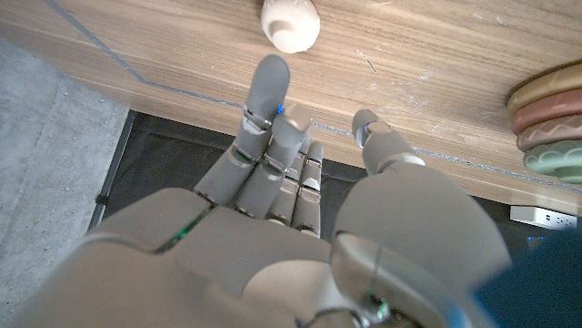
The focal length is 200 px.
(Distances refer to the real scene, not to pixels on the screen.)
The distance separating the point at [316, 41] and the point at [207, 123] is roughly 18.0 inches.
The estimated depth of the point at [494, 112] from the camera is 9.5 inches.
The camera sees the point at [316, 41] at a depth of 7.8 inches.
